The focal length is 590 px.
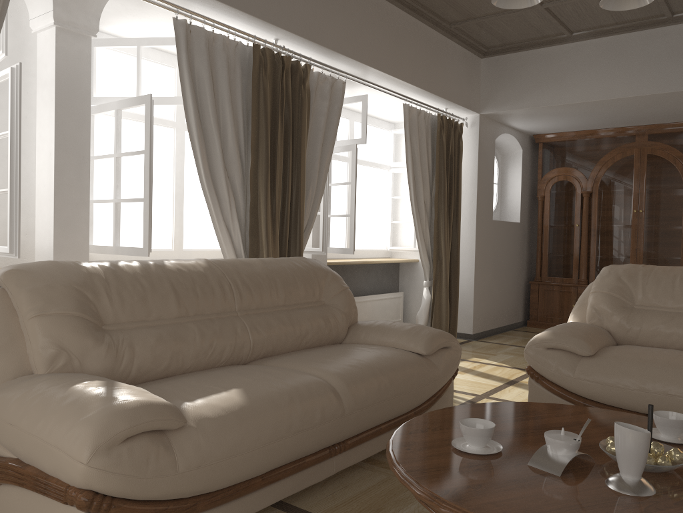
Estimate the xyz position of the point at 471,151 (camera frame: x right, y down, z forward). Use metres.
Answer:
(1.33, -1.07, 6.05)

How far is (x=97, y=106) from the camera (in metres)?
3.64

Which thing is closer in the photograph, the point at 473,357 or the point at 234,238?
the point at 234,238

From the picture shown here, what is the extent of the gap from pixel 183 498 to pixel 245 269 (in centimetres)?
128

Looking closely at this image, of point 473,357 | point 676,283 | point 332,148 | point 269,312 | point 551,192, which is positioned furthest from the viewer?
point 551,192

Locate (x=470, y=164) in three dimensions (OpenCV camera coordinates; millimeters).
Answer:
(1322, -939, 6057)

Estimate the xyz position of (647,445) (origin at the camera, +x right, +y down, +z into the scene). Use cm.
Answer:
(77, 47, 148)

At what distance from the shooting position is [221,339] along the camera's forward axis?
2478mm

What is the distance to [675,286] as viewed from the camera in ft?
10.8

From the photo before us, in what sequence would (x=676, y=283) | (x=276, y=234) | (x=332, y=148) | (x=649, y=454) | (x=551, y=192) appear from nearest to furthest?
(x=649, y=454), (x=676, y=283), (x=276, y=234), (x=332, y=148), (x=551, y=192)

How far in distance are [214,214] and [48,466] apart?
2.13m

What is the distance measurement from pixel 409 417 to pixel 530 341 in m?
0.85

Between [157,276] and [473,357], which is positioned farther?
[473,357]

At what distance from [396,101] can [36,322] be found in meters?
4.22

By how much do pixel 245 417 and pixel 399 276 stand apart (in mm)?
4786

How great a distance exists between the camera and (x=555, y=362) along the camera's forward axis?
3.04 metres

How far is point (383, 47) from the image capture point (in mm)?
4569

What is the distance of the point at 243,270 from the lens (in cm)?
283

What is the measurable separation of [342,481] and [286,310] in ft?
2.75

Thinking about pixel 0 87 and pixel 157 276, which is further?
pixel 0 87

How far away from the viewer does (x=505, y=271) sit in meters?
6.70

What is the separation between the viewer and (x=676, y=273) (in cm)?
335

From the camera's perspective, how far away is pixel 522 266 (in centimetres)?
711
